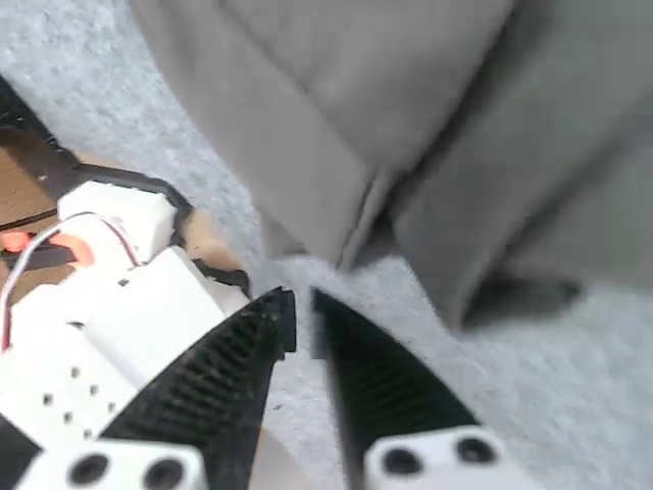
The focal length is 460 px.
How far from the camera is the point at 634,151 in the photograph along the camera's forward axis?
112 mm

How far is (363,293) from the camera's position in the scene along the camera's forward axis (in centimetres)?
18.5

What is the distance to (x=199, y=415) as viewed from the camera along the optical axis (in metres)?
0.086

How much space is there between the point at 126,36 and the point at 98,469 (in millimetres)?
137

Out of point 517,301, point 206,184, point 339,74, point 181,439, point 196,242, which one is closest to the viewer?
point 181,439

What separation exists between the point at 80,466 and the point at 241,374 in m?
0.034

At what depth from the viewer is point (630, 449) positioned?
0.177 m

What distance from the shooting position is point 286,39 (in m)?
0.134

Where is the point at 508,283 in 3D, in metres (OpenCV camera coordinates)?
(0.062, 0.014, 0.153)

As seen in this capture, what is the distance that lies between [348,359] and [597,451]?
0.474ft

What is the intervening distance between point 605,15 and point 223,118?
113 millimetres

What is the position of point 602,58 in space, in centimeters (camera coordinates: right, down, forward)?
(6.3, -4.1, 10.4)

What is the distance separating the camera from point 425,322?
0.593ft

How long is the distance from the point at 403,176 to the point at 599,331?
0.081 m

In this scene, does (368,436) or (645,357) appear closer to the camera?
(368,436)

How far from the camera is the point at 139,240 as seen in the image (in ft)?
0.656

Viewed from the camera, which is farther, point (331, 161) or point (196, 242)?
point (196, 242)

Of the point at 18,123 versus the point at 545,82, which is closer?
the point at 545,82

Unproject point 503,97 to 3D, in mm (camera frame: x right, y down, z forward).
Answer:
(46, -36, 118)

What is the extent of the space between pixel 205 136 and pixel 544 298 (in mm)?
129

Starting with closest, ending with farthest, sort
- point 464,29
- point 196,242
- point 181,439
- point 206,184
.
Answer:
point 181,439 < point 464,29 < point 206,184 < point 196,242

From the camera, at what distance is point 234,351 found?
0.345 feet

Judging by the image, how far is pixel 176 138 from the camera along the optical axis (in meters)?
0.176
